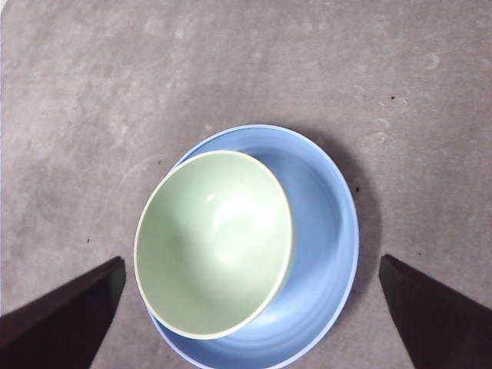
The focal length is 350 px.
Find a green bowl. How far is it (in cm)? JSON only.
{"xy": [214, 237], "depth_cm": 29.0}
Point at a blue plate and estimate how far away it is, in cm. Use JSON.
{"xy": [304, 310], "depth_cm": 26.2}
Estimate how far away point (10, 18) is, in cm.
68.8
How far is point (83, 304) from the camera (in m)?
0.097
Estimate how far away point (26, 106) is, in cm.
55.1
